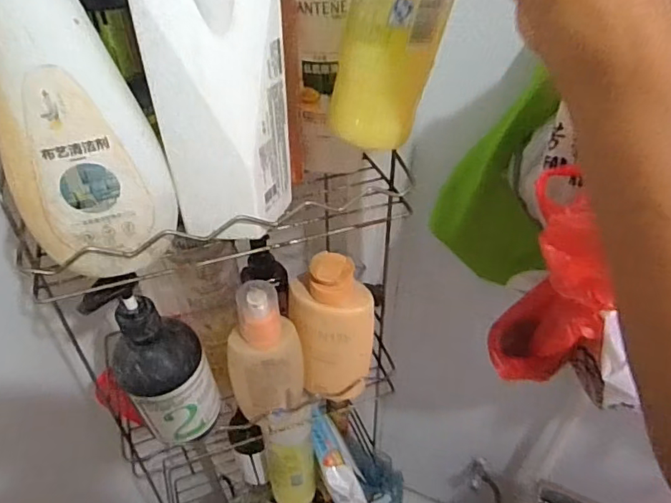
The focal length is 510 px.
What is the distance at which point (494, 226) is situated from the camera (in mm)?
732

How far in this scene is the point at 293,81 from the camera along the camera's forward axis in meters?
0.377

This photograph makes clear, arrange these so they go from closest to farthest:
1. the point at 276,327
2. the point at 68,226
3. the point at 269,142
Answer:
1. the point at 68,226
2. the point at 269,142
3. the point at 276,327

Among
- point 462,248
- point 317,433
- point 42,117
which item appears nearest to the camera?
point 42,117

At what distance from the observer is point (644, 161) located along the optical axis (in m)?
0.207

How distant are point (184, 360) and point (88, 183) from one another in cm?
17.4

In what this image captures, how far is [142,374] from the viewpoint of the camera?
0.393 meters

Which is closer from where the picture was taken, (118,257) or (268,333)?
(118,257)

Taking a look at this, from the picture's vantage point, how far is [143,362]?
0.392 metres

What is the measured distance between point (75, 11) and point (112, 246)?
5.11 inches

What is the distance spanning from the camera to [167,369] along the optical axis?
0.399 metres

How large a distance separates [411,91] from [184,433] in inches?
13.53

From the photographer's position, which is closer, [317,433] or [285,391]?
[285,391]

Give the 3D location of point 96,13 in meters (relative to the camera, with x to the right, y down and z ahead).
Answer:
(-0.140, -0.137, 0.306)

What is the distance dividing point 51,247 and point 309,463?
0.429 m

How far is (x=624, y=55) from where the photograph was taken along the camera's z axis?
0.667 feet

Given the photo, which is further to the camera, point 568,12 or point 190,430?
point 190,430

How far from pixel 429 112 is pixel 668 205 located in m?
0.585

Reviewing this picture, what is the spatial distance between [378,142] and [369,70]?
1.95 inches

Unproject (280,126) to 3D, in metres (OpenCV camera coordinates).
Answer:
(-0.037, -0.081, 0.344)

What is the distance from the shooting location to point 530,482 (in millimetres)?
1038

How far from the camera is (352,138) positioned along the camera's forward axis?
352 millimetres

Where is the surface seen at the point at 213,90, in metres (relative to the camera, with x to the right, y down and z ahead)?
(-0.070, -0.089, 0.294)
